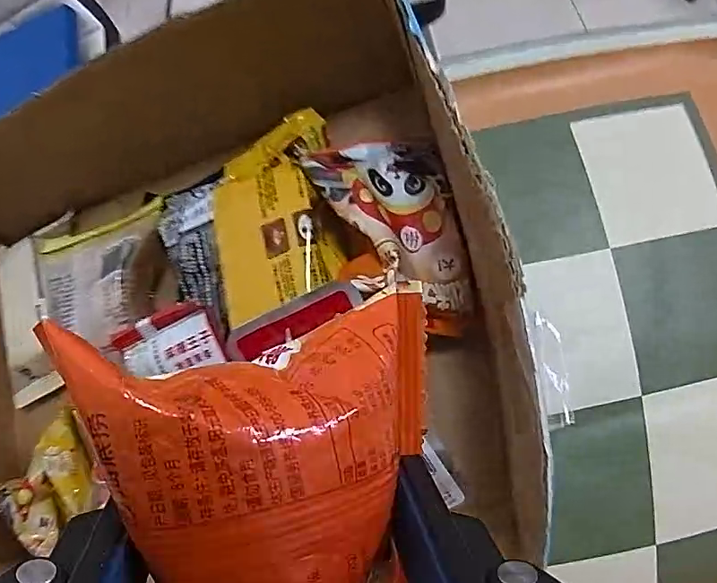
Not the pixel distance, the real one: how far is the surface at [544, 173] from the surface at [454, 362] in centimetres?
About 11.2 cm.
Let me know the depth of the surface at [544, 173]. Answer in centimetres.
About 28.1 cm.
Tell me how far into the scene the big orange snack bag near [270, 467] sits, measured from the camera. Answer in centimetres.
About 8.0 cm.
